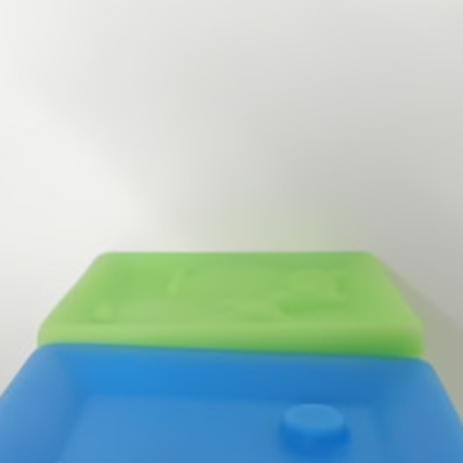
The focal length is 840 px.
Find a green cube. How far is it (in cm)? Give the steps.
Location: (226, 301)
Edges: (68, 294), (406, 305)
Size in the image = √((406 - 68)² + (305 - 294)²) = 338 px
Physical size ≈ 5.3 cm
Depth = focal length × physical size / size in the image = 840 × 5.3 / 338 = 13.2 cm
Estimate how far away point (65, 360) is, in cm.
10.8
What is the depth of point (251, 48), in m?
0.151
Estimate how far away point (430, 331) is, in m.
0.166
